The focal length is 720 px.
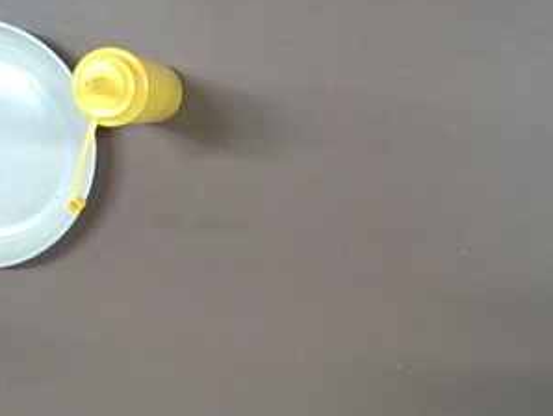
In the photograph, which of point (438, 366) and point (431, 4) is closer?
point (431, 4)

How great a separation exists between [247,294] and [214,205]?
77mm

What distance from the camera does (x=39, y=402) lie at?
608 mm

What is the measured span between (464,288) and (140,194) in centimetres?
26.7

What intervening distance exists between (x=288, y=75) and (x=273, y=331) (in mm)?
204

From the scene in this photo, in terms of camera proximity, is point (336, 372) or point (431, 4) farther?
point (336, 372)

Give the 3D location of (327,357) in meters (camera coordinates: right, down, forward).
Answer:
(0.040, 0.120, 0.582)

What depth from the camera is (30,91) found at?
1.844ft

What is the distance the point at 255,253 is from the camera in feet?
1.882

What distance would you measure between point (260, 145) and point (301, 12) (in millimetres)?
106

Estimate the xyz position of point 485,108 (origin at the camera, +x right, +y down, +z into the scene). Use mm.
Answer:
(157, -75, 549)

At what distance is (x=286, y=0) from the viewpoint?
546 millimetres

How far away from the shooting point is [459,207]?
1.833 ft

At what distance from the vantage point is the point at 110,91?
16.44 inches

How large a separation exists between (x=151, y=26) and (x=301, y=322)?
0.860ft

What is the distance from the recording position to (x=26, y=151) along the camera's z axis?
1.867ft

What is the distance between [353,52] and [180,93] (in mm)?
135

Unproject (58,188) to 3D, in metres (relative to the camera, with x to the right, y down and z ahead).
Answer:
(-0.176, -0.016, 0.571)

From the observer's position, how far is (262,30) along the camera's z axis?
1.805ft

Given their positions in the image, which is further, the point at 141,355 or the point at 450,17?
the point at 141,355

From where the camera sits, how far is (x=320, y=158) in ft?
1.836
